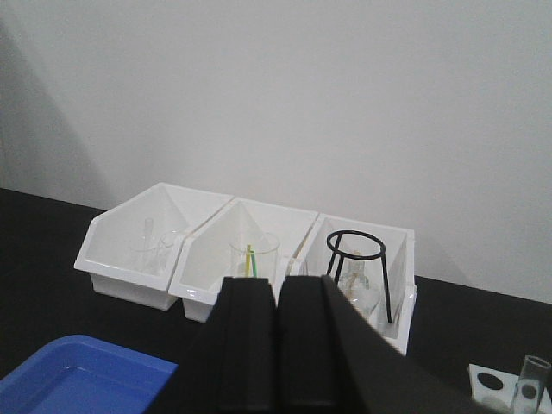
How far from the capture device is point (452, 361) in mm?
573

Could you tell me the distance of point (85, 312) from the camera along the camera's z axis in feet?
2.03

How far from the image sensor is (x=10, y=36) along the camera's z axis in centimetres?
88.9

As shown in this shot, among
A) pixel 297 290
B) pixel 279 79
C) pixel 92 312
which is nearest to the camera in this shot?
pixel 297 290

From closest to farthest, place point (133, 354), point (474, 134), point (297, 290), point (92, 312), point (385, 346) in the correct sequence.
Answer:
point (385, 346) < point (297, 290) < point (133, 354) < point (92, 312) < point (474, 134)

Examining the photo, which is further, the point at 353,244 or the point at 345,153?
the point at 345,153

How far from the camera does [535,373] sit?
415 millimetres

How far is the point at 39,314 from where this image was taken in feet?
2.00

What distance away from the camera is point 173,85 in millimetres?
807

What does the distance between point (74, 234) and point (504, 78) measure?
803mm

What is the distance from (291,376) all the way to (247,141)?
0.73 meters

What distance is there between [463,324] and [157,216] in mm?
543

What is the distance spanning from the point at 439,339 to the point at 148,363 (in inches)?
15.72

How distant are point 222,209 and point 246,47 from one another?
0.28m

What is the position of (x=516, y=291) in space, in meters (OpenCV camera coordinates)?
(0.403, 0.166, 0.728)

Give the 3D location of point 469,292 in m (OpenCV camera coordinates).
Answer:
(0.327, 0.170, 0.733)

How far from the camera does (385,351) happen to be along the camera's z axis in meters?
0.08

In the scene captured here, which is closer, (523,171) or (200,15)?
(523,171)

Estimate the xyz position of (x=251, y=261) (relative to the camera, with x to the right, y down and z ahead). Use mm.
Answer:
(-39, 101, 627)

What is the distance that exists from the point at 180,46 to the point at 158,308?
0.46m

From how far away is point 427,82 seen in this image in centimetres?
67.0

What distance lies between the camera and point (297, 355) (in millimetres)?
85

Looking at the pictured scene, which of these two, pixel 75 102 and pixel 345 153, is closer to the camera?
pixel 345 153
